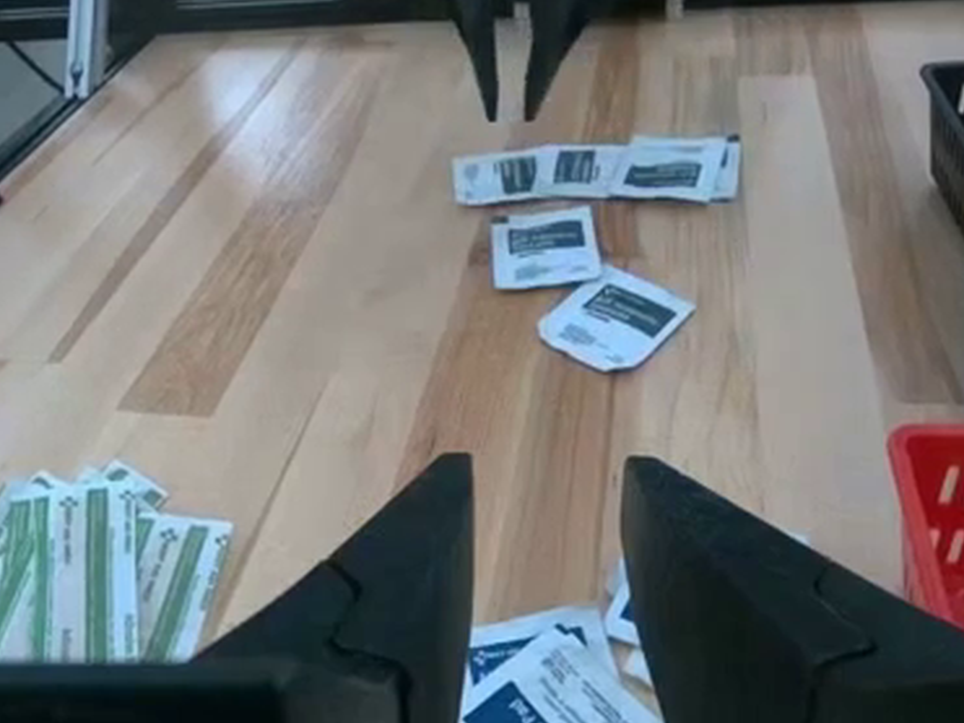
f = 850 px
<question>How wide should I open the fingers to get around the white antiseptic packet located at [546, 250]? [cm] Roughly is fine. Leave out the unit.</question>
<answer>5</answer>
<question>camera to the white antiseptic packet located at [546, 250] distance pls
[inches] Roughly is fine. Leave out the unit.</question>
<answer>16</answer>
